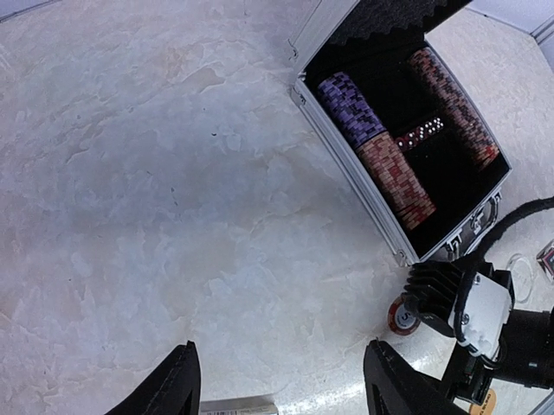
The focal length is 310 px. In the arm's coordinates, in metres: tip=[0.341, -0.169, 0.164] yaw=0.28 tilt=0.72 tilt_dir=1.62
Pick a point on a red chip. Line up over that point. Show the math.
Red chip: pixel (402, 322)
Spot straight below the gripper: (243, 313)
Offset right in the image ≈ 0.151 m
Offset up in the image ≈ -0.020 m
Image right, in the arm's axes = (cos(yaw), sin(yaw)) = (cos(0.28), sin(0.28)) = (0.961, 0.276)
Image up, in the arm's axes = (-sin(yaw), cos(yaw)) = (-0.276, 0.961)
Move = offset right × image right + offset up × image up = 0.151 × (0.961, 0.276) + (-0.020) × (-0.276, 0.961) = (0.151, 0.022) m
New position = tip + move = (0.341, -0.169) + (0.151, 0.022) = (0.492, -0.147) m
Distance to move = √(0.151² + 0.022²) = 0.153 m
Lined up already (within 0.02 m)? 0.153 ≥ 0.02, so no
